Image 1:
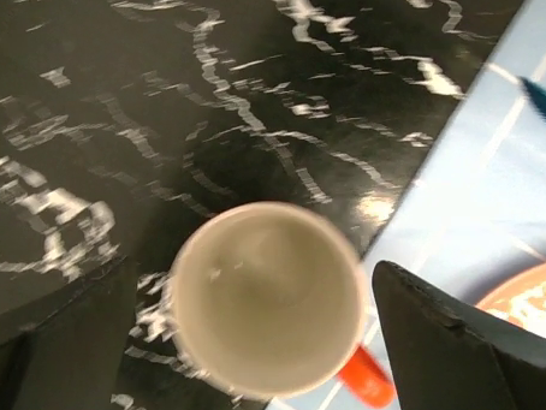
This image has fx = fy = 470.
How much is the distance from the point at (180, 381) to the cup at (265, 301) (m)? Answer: 0.082
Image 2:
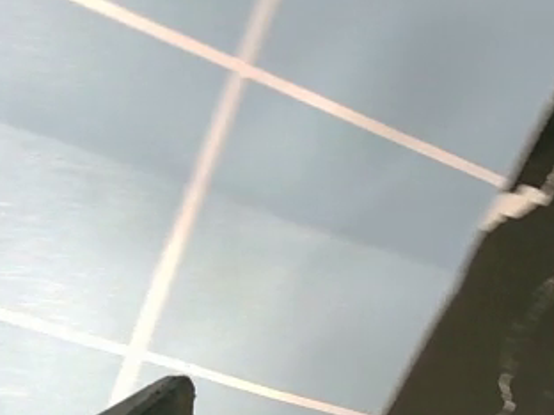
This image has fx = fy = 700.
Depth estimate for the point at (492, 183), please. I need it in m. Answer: 0.184
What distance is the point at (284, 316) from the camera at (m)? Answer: 0.194
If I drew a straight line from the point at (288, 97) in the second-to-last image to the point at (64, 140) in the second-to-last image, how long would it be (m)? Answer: 0.149
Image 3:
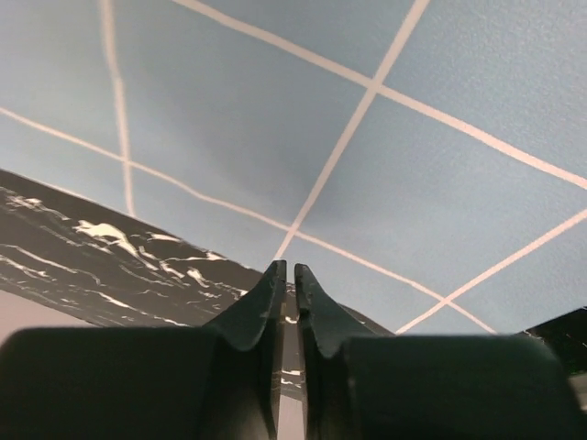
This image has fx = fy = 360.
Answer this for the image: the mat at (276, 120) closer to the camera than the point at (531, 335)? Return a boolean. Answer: True
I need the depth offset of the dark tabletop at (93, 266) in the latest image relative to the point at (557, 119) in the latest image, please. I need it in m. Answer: 0.177
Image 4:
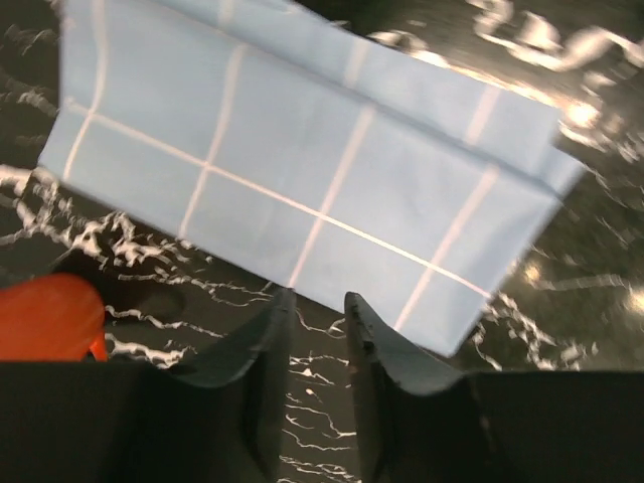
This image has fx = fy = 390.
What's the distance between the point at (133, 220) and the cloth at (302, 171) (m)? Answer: 0.136
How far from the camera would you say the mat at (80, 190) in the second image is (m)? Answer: 0.180
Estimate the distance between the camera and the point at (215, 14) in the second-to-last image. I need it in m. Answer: 0.100
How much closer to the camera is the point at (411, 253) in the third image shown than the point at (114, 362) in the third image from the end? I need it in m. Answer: 0.039
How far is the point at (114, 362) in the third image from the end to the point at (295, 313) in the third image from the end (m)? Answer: 0.051
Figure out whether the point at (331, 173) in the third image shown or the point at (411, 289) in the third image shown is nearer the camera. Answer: point at (331, 173) in the third image shown
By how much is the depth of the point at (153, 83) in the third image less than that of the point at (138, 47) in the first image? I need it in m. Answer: 0.177
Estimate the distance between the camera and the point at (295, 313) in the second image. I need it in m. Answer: 0.194
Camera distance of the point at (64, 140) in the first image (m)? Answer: 0.305
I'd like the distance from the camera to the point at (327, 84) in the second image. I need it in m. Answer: 0.173
